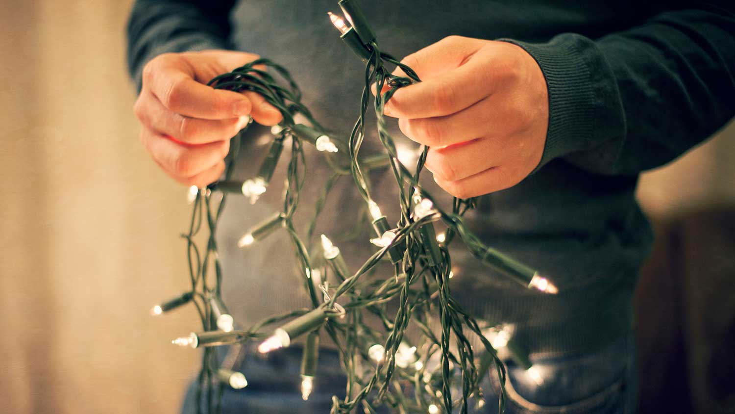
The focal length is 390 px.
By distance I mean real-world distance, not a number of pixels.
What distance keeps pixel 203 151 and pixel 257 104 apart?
0.26ft

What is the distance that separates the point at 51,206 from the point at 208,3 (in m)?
0.63

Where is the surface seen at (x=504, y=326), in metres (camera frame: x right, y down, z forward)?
(0.15, 0.13, 0.43)

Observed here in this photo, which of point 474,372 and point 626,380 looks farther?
point 626,380

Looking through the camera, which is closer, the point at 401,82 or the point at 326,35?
the point at 401,82

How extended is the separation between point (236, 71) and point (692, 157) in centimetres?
107

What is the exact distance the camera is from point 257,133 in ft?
1.79

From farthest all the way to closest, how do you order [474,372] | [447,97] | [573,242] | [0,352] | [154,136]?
1. [0,352]
2. [573,242]
3. [154,136]
4. [474,372]
5. [447,97]

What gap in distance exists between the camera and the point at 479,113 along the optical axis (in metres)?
0.31

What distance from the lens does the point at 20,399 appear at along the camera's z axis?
0.86 meters

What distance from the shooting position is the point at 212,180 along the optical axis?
0.43 metres

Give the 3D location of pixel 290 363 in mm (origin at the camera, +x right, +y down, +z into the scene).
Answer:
(-110, 225, 559)

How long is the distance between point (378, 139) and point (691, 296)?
2.89 feet

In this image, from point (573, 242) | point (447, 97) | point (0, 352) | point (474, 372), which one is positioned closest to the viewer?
point (447, 97)

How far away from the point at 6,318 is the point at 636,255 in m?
1.26

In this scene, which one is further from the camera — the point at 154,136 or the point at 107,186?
the point at 107,186

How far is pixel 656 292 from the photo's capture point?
934 mm

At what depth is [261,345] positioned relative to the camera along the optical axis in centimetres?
29

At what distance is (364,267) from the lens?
30 centimetres

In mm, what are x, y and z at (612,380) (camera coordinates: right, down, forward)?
(341, 241, 541)

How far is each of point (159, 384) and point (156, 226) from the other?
391 millimetres

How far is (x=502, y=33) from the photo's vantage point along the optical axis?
19.1 inches

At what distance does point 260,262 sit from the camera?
56 centimetres
